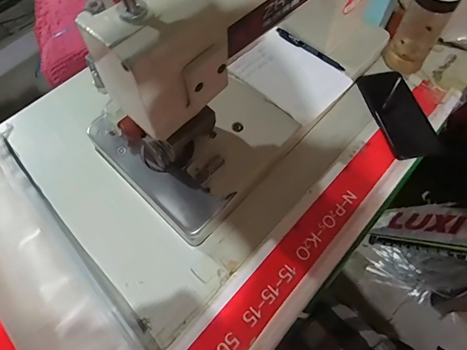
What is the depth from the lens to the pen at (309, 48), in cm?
63.3
